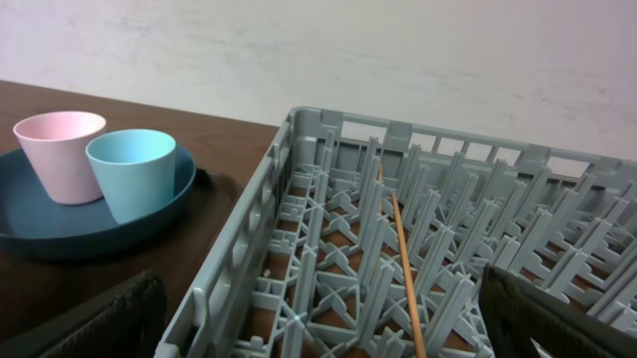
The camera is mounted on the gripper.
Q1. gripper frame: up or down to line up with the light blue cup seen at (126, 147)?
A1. down

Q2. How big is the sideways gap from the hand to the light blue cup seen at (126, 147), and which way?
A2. left by 19.7 cm

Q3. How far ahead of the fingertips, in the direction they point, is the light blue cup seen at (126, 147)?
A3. around 24.2 cm

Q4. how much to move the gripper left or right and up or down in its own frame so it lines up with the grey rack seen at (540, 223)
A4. right by 21.9 cm and down by 10.0 cm

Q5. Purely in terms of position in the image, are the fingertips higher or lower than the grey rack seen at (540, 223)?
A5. lower

